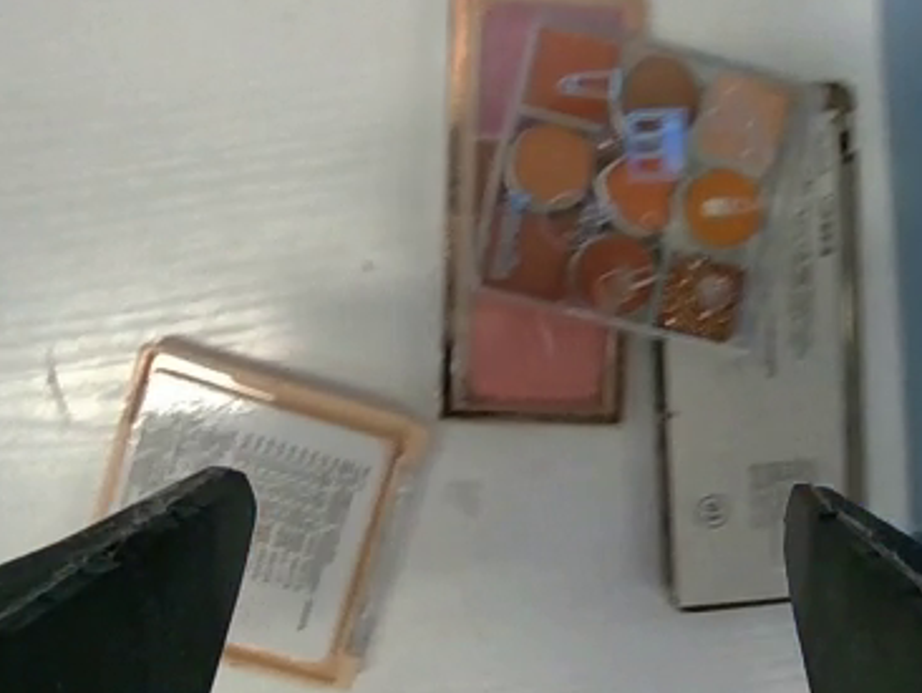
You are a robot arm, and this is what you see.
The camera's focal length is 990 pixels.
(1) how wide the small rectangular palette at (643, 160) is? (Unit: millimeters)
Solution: 67 mm
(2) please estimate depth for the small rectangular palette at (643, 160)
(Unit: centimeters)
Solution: 22.7 cm
